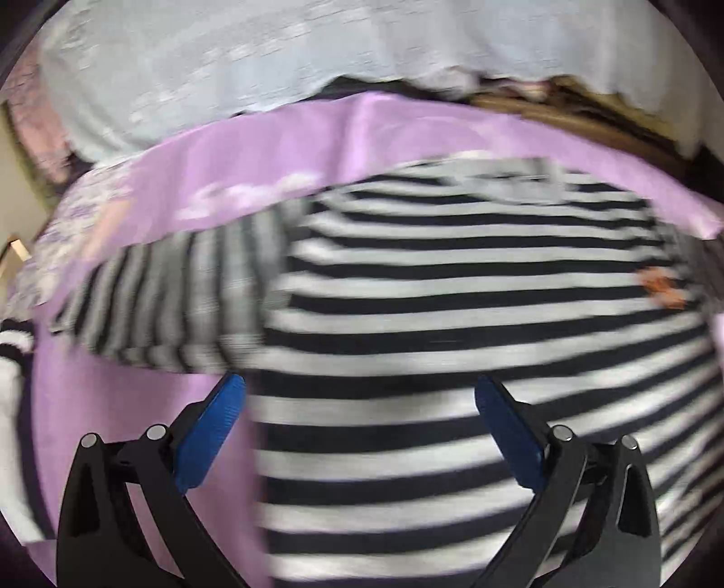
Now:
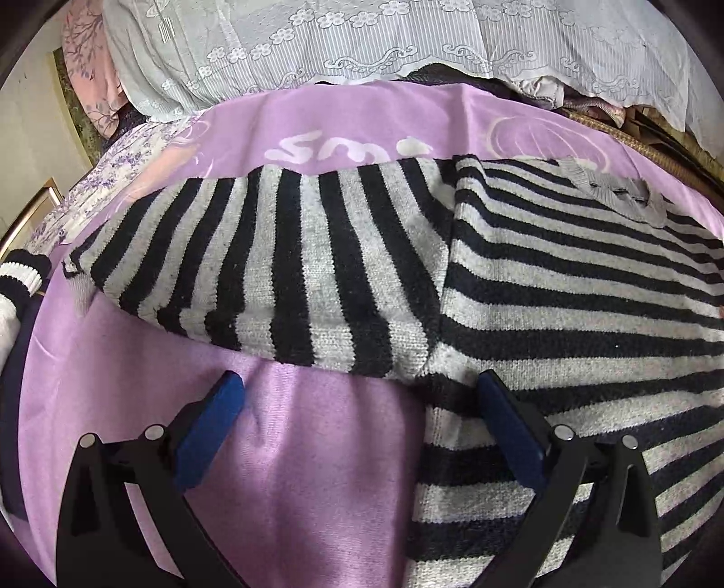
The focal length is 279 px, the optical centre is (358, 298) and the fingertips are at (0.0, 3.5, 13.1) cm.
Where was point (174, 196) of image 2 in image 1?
[118, 263]
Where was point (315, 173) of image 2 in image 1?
[215, 225]
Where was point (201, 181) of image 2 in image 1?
[136, 246]
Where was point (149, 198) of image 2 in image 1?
[101, 268]
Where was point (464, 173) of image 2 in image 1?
[315, 208]
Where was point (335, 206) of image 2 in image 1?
[224, 255]
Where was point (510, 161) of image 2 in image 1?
[379, 176]
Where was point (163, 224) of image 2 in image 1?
[114, 287]
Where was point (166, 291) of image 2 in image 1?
[123, 337]
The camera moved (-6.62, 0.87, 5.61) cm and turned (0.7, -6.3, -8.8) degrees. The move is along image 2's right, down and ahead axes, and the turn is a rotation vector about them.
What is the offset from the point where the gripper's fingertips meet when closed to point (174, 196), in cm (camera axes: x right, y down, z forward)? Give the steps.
In image 1: (118, 263)
Lens distortion: too large to triangulate
Estimated depth ≈ 15.9 cm
Right of the camera ≈ -13.2 cm
Down from the camera ≈ -7.3 cm
From the fingertips = (right, down, depth) − fingertips = (-13.2, -7.3, 15.9) − (0.0, 3.5, 13.1) = (-13.2, -10.8, 2.8) cm
If I closed now, would that point be between the fingertips? no
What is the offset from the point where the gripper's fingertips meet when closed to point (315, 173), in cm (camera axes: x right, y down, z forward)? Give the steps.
In image 1: (215, 225)
Lens distortion: too large to triangulate
Estimated depth ≈ 19.4 cm
Right of the camera ≈ -3.3 cm
Down from the camera ≈ -9.4 cm
From the fingertips = (right, down, depth) − fingertips = (-3.3, -9.4, 19.4) − (0.0, 3.5, 13.1) = (-3.3, -12.9, 6.3) cm
If I closed now, would that point be between the fingertips? no
